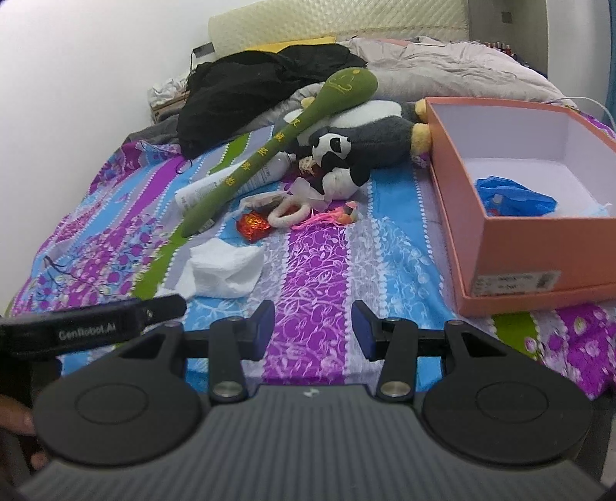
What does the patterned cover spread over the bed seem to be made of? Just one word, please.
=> Fabric
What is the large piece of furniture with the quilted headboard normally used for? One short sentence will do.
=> It is normally used for sleeping on.
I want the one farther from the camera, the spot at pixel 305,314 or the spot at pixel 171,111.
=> the spot at pixel 171,111
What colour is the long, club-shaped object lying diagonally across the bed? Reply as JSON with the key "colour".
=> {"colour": "green"}
